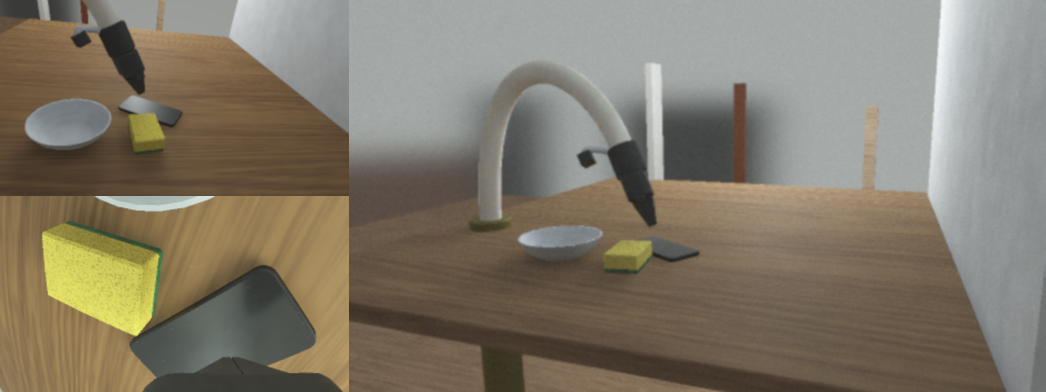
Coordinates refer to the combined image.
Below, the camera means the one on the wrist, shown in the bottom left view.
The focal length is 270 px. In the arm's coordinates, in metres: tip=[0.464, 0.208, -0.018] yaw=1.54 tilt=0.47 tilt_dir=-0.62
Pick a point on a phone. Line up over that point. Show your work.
Phone: pixel (229, 327)
Going straight down, the gripper lands at: (240, 335)
Offset right in the image ≈ -0.008 m
Offset up in the image ≈ 0.005 m
Image right, in the arm's axes = (cos(yaw), sin(yaw)) = (cos(1.54), sin(1.54)) = (0.031, 1.000)
Image up, in the arm's axes = (-sin(yaw), cos(yaw)) = (-1.000, 0.031)
Move = offset right × image right + offset up × image up = -0.008 × (0.031, 1.000) + 0.005 × (-1.000, 0.031) = (-0.005, -0.008) m
New position = tip + move = (0.464, 0.208) + (-0.005, -0.008) = (0.459, 0.200) m
Distance to move = √((-0.005)² + (-0.008)²) = 0.009 m
Already lined up (within 0.02 m)? 0.009 < 0.02, so yes
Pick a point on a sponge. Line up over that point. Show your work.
Sponge: pixel (103, 274)
Going straight down, the gripper lands at: (240, 335)
Offset right in the image ≈ -0.089 m
Offset up in the image ≈ 0.043 m
Image right, in the arm's axes = (cos(yaw), sin(yaw)) = (cos(1.54), sin(1.54)) = (0.031, 1.000)
Image up, in the arm's axes = (-sin(yaw), cos(yaw)) = (-1.000, 0.031)
Move = offset right × image right + offset up × image up = -0.089 × (0.031, 1.000) + 0.043 × (-1.000, 0.031) = (-0.046, -0.088) m
New position = tip + move = (0.464, 0.208) + (-0.046, -0.088) = (0.418, 0.120) m
Distance to move = √((-0.046)² + (-0.088)²) = 0.099 m
Already lined up (within 0.02 m)? 0.099 ≥ 0.02, so no
